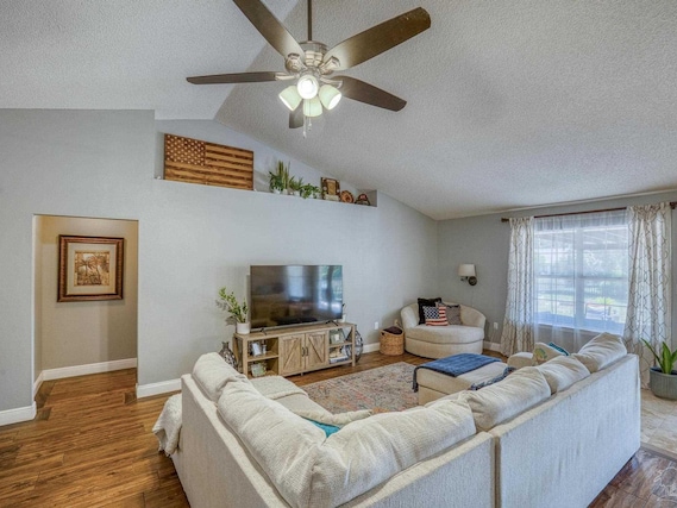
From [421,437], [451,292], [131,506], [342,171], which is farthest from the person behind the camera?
[451,292]

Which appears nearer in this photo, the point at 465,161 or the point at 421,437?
the point at 421,437

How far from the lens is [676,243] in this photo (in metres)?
3.70

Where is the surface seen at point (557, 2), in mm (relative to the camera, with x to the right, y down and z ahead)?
(1301, -1491, 1917)

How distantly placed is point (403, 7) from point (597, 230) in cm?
393

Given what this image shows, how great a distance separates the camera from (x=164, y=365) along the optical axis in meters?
3.70

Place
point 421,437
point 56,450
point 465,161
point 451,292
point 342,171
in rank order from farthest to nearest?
point 451,292
point 342,171
point 465,161
point 56,450
point 421,437

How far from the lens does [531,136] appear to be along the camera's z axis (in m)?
3.13

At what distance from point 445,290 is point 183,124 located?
200 inches

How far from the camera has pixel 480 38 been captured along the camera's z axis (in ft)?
7.42

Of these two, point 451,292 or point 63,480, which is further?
point 451,292

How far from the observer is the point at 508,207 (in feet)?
16.7

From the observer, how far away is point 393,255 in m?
5.70

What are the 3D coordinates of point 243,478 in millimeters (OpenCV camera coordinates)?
(-331, 782, 1131)

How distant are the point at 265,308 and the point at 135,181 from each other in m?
2.05

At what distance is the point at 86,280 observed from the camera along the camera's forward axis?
4.31 m

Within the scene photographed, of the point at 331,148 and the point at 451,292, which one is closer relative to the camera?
the point at 331,148

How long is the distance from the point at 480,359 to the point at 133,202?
398cm

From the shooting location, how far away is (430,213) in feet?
20.0

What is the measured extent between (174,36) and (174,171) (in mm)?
1871

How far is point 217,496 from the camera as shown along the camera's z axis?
140 cm

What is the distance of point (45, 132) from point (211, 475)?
350 cm

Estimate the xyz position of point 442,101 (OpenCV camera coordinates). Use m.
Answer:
(0.95, -1.39, 2.96)
